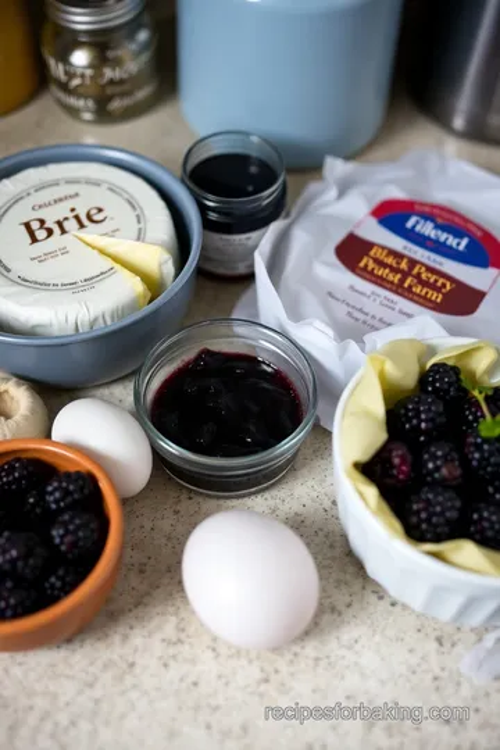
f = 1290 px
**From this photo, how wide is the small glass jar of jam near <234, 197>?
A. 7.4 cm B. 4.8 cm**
B

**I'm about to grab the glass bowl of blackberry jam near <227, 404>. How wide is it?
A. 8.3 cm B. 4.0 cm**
A

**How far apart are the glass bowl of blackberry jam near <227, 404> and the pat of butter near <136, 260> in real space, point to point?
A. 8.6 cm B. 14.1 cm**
A

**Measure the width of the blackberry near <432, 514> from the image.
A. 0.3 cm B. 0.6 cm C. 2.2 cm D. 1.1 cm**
C

